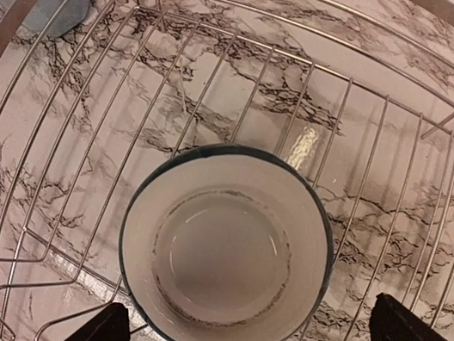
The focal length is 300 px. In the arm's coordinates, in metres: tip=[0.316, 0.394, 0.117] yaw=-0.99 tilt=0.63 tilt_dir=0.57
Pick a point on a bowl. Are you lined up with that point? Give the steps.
Bowl: pixel (226, 250)
Going straight down, the gripper lands at: (247, 309)
Offset right in the picture ≈ -0.008 m
Offset up in the picture ≈ 0.024 m
Picture right, in the arm's axes = (cos(yaw), sin(yaw)) = (cos(-0.99), sin(-0.99)) = (0.549, -0.836)
Picture up, in the arm's axes = (-sin(yaw), cos(yaw)) = (0.836, 0.549)
Move = offset right · picture right + offset up · picture up = -0.008 · (0.549, -0.836) + 0.024 · (0.836, 0.549) = (0.016, 0.020) m
Goal = tip + move = (0.316, 0.394) + (0.016, 0.020) = (0.332, 0.414) m
Length of the move = √(0.016² + 0.020²) = 0.026 m
Lined up (within 0.02 m)? 0.026 ≥ 0.02, so no
